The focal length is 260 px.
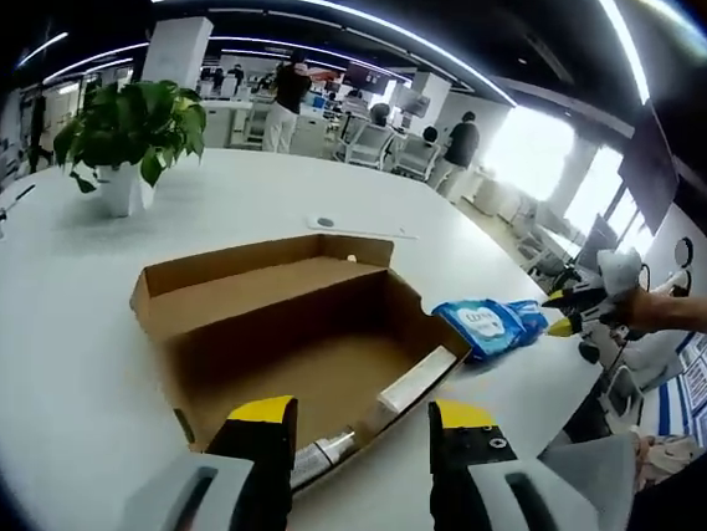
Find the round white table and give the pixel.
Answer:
[41,330]

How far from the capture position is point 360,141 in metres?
2.537

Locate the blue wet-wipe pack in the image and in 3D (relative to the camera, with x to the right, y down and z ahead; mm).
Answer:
(481, 328), at (208, 101, 380)

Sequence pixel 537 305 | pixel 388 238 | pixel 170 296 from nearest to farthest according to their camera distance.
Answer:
1. pixel 170 296
2. pixel 537 305
3. pixel 388 238

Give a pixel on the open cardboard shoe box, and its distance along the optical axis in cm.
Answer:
[290,330], 28.2 cm

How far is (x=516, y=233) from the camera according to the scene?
12.479ft

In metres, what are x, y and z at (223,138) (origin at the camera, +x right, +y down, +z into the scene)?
(-1.490, -1.456, 2.463)

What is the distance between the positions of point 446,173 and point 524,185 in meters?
1.880

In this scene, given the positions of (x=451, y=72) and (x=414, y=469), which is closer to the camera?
(x=414, y=469)

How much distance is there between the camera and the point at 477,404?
30.6cm

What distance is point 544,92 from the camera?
8.811 ft

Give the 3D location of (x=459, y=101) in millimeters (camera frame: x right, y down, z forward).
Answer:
(2275, -3672, 4616)

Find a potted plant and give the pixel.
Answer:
(127, 137)

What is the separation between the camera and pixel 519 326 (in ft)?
1.372

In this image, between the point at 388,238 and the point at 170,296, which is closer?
the point at 170,296

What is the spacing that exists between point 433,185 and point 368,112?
129.3cm

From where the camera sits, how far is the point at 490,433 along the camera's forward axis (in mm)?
74

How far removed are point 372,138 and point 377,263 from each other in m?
2.541

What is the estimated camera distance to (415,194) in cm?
103.3

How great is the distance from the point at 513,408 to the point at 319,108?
17.133ft

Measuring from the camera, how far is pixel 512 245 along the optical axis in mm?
3129
